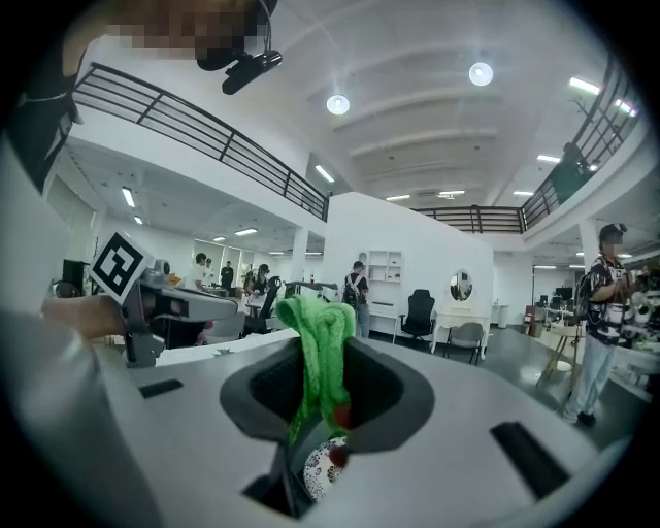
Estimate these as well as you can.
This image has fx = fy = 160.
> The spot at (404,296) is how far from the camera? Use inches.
Approx. 115.2 in.
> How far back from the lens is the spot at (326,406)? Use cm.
Approx. 8.2 cm.
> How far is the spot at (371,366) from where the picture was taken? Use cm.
Approx. 7.1 cm.
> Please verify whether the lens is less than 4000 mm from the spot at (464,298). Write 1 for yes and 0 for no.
1
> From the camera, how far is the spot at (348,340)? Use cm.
Approx. 9.4 cm.
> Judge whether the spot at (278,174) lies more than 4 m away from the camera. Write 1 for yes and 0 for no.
0
